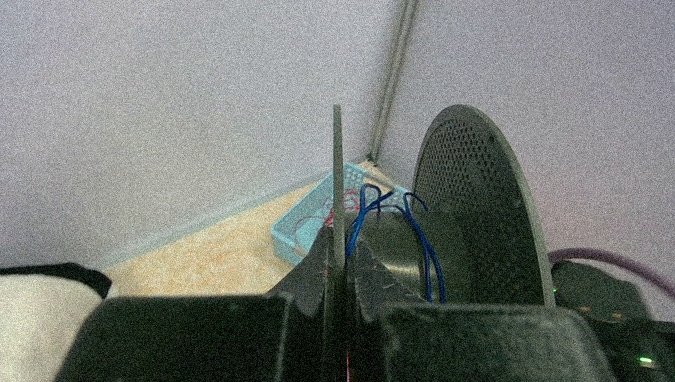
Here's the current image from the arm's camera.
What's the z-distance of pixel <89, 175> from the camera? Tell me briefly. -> Roughly 56.5 cm from the viewpoint.
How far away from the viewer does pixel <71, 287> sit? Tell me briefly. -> Looks like 47.6 cm.
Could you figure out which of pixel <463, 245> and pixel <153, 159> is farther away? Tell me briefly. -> That's pixel <153, 159>.
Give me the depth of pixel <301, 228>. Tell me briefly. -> Estimated at 77.8 cm.
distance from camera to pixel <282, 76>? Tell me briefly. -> Maybe 69.9 cm.
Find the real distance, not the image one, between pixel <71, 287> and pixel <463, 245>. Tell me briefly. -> Just about 55.2 cm.
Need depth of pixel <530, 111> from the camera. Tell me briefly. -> Roughly 68.1 cm from the viewpoint.
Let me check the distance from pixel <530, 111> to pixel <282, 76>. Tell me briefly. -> Just about 50.4 cm.
